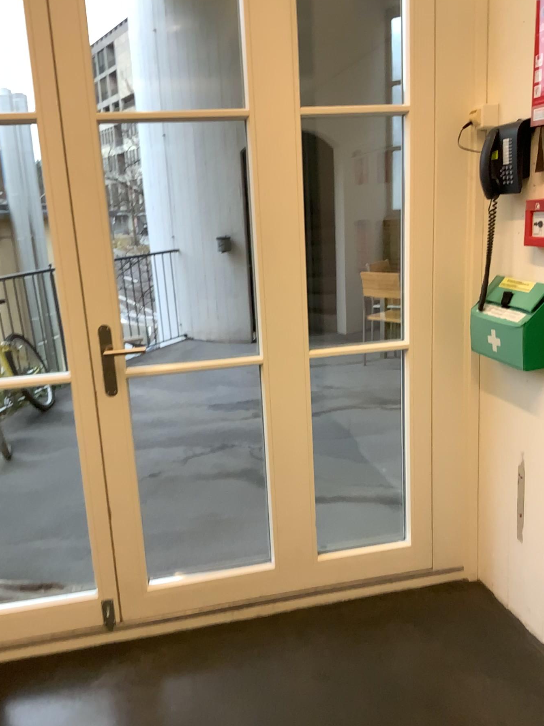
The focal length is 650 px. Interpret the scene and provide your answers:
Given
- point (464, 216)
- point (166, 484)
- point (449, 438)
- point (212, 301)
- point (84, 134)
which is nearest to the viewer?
point (84, 134)

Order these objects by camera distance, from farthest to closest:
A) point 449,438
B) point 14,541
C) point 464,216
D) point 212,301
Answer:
point 212,301 > point 14,541 > point 449,438 > point 464,216

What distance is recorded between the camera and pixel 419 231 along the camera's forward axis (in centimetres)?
220

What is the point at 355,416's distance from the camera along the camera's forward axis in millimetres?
3717

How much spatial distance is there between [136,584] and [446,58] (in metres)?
2.03

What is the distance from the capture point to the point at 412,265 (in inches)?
87.5

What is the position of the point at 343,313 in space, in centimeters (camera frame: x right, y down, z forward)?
(42, -29, 385)

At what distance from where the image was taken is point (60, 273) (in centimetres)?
199

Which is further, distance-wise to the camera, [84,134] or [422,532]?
[422,532]

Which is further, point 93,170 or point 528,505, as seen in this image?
point 528,505

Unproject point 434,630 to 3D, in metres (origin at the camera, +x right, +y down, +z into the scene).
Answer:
(0.56, 0.92, 2.24)

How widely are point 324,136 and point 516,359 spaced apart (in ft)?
8.24

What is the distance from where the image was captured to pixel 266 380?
2.21 m

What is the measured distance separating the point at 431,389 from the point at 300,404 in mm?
488

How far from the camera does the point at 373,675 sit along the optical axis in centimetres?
203

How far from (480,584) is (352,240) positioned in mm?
1827

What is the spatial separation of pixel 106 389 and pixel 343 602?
1176mm

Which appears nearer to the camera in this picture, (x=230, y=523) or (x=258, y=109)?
(x=258, y=109)

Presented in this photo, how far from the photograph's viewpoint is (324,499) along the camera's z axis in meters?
3.27

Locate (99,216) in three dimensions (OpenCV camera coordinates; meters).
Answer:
(-0.53, -0.45, 1.98)

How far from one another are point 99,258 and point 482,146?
48.8 inches

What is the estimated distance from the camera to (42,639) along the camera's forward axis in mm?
2226

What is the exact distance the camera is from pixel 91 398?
2063 mm
